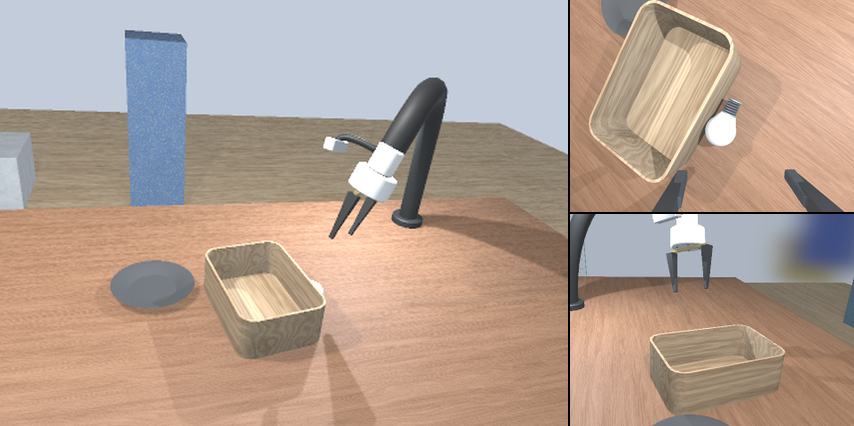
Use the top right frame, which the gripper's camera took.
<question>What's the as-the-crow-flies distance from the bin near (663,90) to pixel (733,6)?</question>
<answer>8.2 inches</answer>
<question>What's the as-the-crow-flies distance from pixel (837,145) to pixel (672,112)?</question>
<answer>11.3 inches</answer>
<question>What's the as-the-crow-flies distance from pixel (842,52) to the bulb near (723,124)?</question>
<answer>8.4 inches</answer>
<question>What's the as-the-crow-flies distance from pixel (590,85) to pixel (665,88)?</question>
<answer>8.2 inches</answer>
